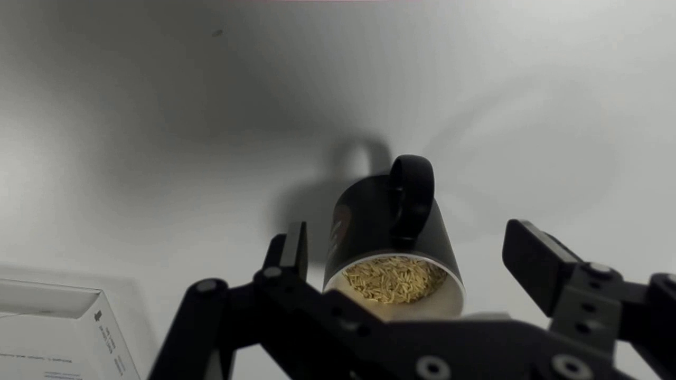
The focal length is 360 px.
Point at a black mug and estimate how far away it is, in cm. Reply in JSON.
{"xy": [388, 222], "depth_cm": 22.9}
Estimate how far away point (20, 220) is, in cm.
34.0
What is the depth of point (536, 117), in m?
0.244
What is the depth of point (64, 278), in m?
0.379
